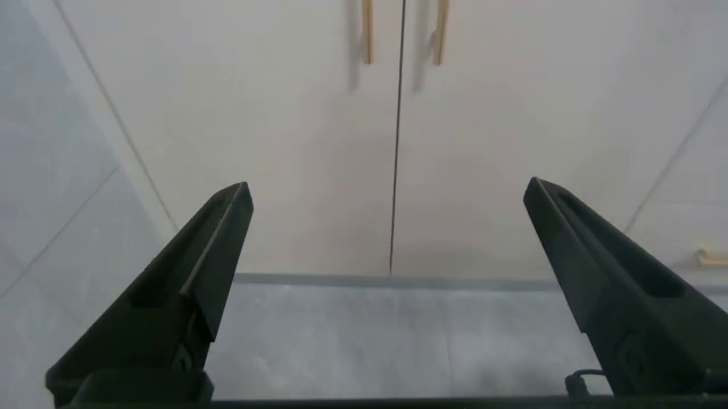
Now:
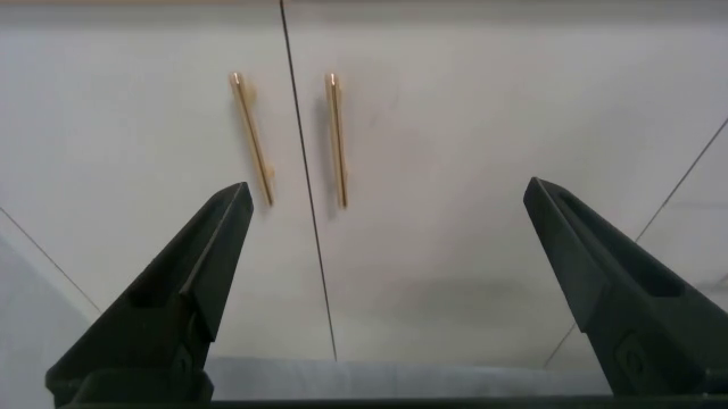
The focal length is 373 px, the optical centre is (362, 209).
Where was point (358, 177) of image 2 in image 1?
[452, 43]
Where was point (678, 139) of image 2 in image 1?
out of view
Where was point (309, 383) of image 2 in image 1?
[360, 312]
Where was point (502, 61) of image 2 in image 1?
out of view
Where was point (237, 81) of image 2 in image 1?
out of view
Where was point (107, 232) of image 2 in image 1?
[202, 119]
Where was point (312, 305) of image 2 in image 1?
[379, 209]
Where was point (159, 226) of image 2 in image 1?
[254, 110]
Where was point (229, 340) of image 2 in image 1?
[289, 259]
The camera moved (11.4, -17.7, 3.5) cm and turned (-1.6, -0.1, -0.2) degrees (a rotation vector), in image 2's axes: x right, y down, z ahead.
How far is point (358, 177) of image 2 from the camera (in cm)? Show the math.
Match in image 1: (452, 43)
Lens distortion: small
Without the rotation = (452, 43) rotated by (1.6, 0.1, 0.2) degrees = (454, 31)
Disparity in y = 31 - 177 = -146 px
Pixels from centre = 31 - 209 = -178 px
Depth = (focal length * move down - pixels from centre * move ahead) / disparity = (373 * (-17.7) - (-178) * 3.5) / (-146) = (-6602.1 - (-623)) / (-146) = -5979.1 / (-146) = 41.0 cm
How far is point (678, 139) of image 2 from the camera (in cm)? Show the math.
Match in image 1: out of view, so can't triangulate
Depth: about 35.3 cm
